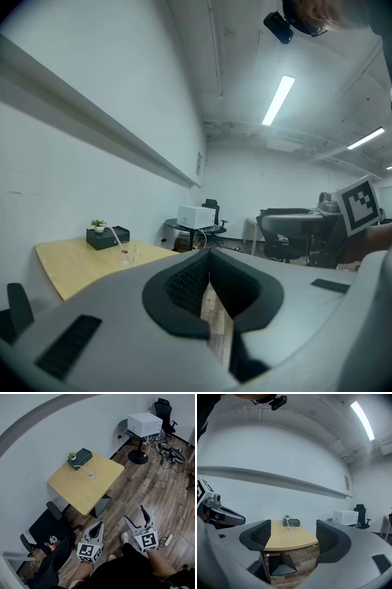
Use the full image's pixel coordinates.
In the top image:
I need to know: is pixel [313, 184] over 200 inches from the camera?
nope
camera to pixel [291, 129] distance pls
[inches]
79.2 inches
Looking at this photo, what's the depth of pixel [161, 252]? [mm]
671 millimeters
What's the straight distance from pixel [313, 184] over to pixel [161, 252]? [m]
4.305 meters
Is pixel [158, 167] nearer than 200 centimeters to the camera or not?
yep
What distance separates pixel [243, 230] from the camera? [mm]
2998 millimeters
